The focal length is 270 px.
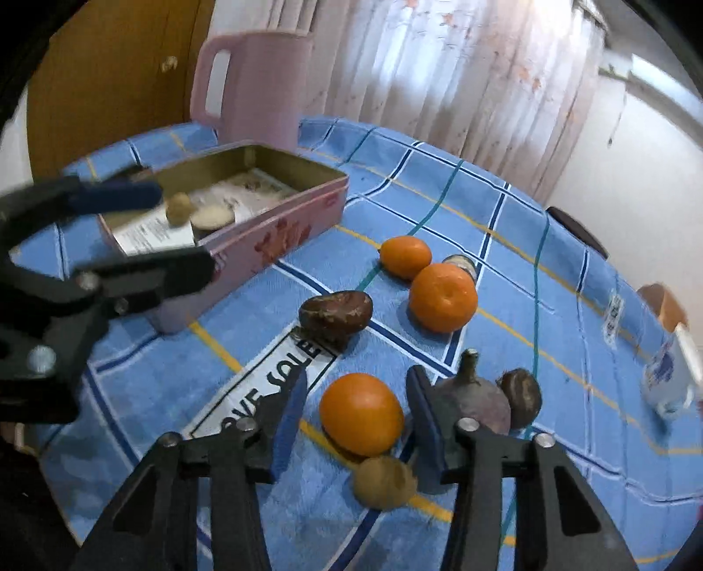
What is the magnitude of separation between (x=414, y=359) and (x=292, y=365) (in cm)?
7.5

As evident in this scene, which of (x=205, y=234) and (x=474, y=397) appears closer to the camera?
(x=474, y=397)

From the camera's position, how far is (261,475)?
0.061 meters

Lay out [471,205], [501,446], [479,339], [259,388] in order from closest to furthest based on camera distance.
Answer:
[501,446], [259,388], [479,339], [471,205]

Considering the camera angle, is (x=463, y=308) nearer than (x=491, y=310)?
Yes

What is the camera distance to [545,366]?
0.598 feet

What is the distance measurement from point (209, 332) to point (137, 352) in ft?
0.164

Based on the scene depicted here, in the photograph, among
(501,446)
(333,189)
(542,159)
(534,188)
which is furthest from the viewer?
(534,188)

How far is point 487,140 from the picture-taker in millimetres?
1211

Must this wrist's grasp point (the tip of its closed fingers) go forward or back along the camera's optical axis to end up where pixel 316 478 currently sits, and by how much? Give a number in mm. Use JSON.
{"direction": "back", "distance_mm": 26}

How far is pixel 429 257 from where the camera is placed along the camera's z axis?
0.658ft

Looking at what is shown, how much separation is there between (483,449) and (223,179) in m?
0.336

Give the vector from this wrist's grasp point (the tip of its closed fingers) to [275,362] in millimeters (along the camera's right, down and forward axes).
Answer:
(-44, -4, 11)

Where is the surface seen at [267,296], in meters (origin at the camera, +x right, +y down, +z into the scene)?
(-0.057, -0.004, 0.172)

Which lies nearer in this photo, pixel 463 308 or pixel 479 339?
pixel 463 308

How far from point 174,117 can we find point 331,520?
3.926 feet

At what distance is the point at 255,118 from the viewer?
0.313m

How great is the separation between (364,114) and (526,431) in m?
1.183

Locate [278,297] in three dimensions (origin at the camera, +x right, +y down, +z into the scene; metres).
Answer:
(-0.050, -0.003, 0.173)

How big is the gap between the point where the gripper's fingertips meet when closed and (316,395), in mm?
24

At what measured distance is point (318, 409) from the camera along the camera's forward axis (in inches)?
5.06

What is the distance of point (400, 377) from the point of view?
15.2 cm

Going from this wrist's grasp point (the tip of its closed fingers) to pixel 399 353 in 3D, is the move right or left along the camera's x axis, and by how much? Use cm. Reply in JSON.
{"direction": "right", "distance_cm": 2.7}

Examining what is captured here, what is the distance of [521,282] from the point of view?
0.854 ft

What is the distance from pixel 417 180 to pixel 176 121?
99.0 centimetres

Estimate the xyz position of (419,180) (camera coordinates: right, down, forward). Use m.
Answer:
(0.093, -0.174, 0.350)

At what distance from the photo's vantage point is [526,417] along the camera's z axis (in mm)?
129
